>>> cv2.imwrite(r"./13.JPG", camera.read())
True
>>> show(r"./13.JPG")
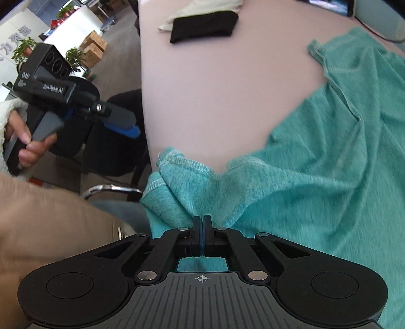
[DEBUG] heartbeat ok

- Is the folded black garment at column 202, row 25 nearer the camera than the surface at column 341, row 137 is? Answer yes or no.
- No.
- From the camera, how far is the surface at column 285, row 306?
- Around 1.6 inches.
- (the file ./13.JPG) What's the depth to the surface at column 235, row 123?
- Around 8.4 inches.
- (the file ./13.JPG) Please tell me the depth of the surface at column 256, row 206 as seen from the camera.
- Around 6.5 inches.
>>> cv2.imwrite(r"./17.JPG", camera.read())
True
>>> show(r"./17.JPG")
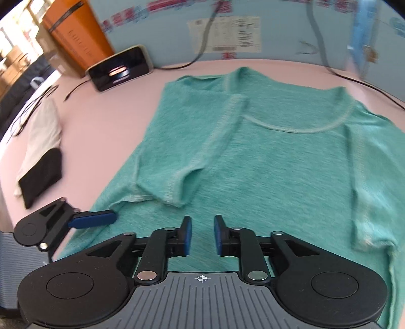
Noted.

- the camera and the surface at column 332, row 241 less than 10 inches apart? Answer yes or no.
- Yes.
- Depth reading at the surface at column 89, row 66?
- Around 16.7 inches.
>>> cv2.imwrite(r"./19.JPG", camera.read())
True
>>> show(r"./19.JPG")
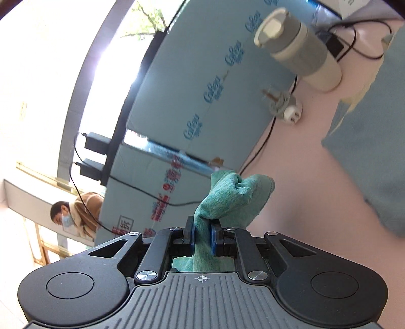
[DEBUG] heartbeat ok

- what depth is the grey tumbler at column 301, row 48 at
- Around 7.5 inches.
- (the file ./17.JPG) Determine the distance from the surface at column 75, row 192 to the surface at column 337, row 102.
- Around 16.1 inches.
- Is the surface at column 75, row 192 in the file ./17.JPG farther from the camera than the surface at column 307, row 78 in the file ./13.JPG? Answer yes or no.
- Yes.
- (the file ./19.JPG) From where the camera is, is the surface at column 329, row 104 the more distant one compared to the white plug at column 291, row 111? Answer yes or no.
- No.
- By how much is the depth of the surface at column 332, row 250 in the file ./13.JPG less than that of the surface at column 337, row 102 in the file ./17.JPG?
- 2.8 inches.
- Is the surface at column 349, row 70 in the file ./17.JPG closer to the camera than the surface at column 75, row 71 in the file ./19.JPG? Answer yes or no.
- Yes.
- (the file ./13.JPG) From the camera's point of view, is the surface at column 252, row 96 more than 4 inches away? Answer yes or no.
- Yes.
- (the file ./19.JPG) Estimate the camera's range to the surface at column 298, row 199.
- Around 10.2 inches.
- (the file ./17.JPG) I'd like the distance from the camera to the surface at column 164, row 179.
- Around 7.8 inches.
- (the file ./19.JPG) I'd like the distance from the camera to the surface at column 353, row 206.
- Around 6.7 inches.
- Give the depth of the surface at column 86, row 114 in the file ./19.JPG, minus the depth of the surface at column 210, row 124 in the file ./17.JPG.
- 104.0 inches.
